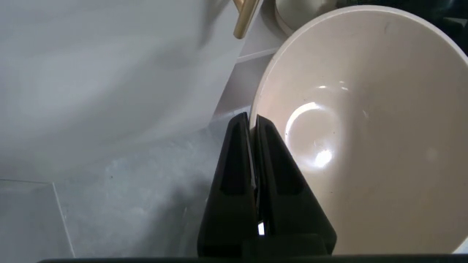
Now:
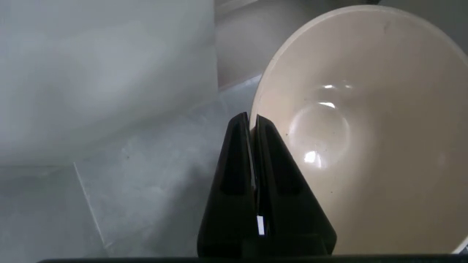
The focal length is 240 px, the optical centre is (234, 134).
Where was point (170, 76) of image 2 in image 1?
[183, 107]
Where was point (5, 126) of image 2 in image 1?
[31, 141]
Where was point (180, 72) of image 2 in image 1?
[191, 104]
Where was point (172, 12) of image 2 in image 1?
[210, 63]
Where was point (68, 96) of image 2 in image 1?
[99, 118]
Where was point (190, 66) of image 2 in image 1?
[201, 100]
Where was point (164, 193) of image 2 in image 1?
[146, 214]
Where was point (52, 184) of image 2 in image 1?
[32, 202]
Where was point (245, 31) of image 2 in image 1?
[234, 70]
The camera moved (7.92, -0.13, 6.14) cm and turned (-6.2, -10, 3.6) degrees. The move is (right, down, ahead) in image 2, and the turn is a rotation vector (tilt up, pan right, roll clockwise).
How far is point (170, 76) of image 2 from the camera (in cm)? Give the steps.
In image 1: (183, 107)
Lens distortion: small
With the camera's turn undone = (183, 107) rotated by (6.2, 10, -3.6) degrees = (223, 83)
Shift in x = 223 - 170 = 53 px
Pixels from centre = 223 - 234 = -11 px
Depth = (focal length * move right - pixels from centre * move ahead) / shift = (240 * 7.92 - (-11) * 6.14) / 53 = (1900.8 - (-67.54)) / 53 = 1968.34 / 53 = 37.1 cm
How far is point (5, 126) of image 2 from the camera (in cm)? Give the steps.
In image 1: (31, 141)
Lens distortion: small
With the camera's turn undone = (31, 141) rotated by (6.2, 10, -3.6) degrees = (94, 126)
Shift in x = 94 - 5 = 89 px
Pixels from centre = 94 - 234 = -140 px
Depth = (focal length * move right - pixels from centre * move ahead) / shift = (240 * 7.92 - (-140) * 6.14) / 89 = (1900.8 - (-859.6)) / 89 = 2760.4 / 89 = 31.0 cm
